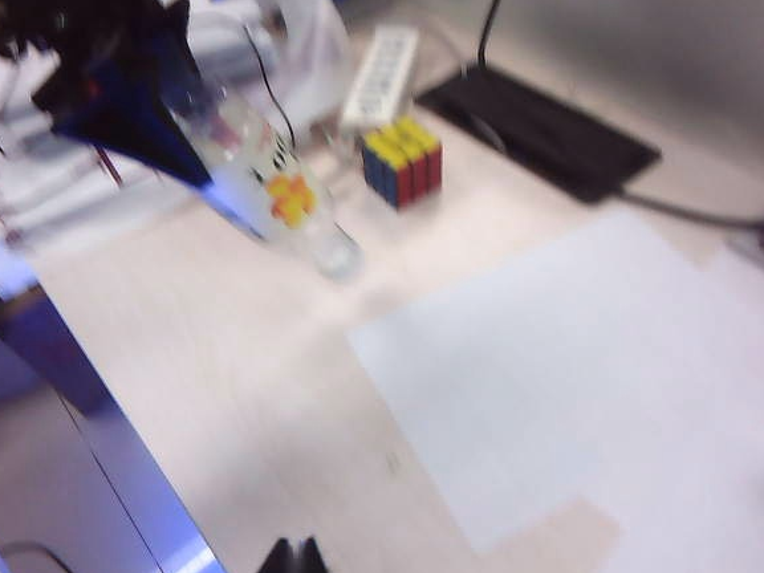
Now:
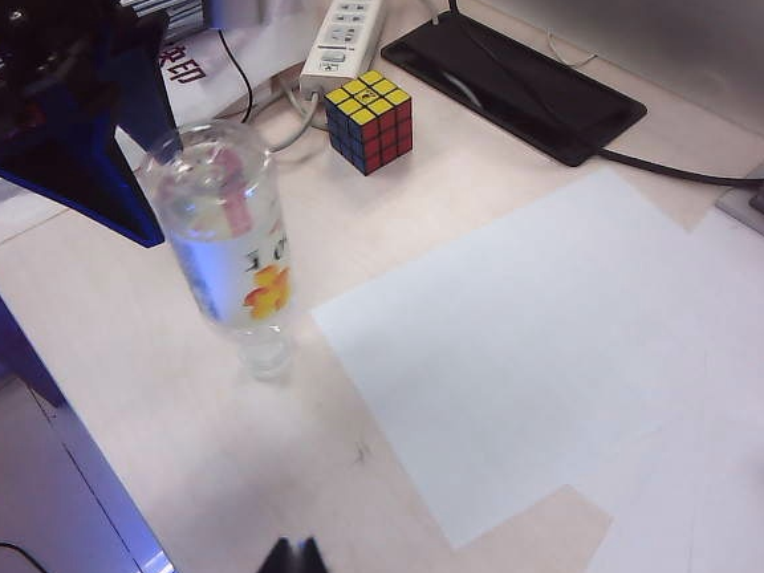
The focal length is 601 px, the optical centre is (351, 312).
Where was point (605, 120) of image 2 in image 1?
[623, 164]
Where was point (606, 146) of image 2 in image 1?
[625, 189]
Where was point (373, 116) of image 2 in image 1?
[405, 158]
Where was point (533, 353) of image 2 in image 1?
[551, 377]
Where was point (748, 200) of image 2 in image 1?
[757, 241]
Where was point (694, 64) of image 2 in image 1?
[707, 115]
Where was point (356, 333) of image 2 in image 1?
[386, 354]
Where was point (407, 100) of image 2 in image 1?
[437, 144]
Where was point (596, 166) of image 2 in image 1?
[615, 207]
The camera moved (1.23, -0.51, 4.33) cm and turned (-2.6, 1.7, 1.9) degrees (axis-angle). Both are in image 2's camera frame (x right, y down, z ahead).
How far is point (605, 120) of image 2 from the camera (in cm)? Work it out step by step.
Match in image 1: (623, 164)
Lens distortion: small
Without the rotation = (623, 164) rotated by (2.6, -1.7, -1.9) degrees = (600, 128)
Shift in y = 128 - 120 = 8 px, too small to triangulate
Depth by eye ≈ 56.8 cm
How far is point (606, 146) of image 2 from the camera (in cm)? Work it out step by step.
Match in image 1: (625, 189)
Lens distortion: small
Without the rotation = (625, 189) rotated by (2.6, -1.7, -1.9) degrees = (602, 153)
Shift in y = 153 - 146 = 7 px, too small to triangulate
Depth by eye ≈ 56.0 cm
